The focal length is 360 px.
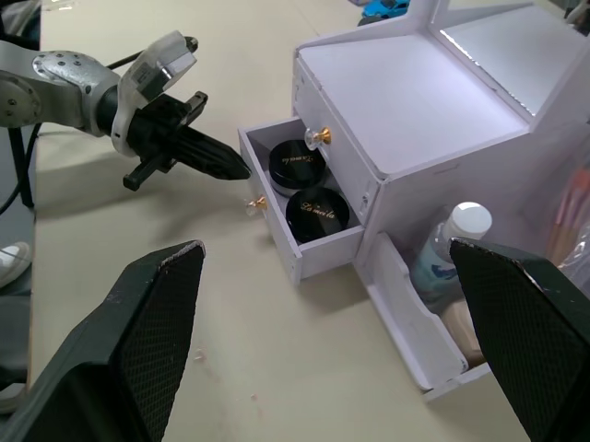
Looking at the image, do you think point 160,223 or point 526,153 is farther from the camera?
point 160,223

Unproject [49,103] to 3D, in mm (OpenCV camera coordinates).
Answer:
(-211, -98, 306)

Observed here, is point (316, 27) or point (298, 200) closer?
point (298, 200)

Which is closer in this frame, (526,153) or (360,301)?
(526,153)

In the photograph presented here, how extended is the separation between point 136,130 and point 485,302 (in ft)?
0.979

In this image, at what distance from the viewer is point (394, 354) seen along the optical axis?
0.914ft

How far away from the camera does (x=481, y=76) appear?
0.288 metres

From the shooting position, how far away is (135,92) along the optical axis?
0.907ft

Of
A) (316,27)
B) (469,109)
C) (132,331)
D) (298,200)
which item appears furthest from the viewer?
(316,27)

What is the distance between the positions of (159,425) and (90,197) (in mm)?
337

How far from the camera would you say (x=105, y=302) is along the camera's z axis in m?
0.066

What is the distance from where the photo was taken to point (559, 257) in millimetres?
262

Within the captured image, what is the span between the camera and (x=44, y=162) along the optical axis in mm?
376

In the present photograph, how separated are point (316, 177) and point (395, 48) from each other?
13.2 centimetres

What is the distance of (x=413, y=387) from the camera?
26.6cm

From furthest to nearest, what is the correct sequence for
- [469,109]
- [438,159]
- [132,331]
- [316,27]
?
[316,27]
[469,109]
[438,159]
[132,331]

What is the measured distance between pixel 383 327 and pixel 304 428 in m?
0.097

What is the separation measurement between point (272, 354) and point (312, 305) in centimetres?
5.1

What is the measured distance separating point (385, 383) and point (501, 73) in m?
0.257

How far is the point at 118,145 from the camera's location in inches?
12.18

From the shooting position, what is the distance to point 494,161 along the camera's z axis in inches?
9.94

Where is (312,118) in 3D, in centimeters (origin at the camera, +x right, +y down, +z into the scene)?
(1.4, -8.5, 30.7)

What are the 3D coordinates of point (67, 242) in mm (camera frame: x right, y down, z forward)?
(-205, 22, 323)
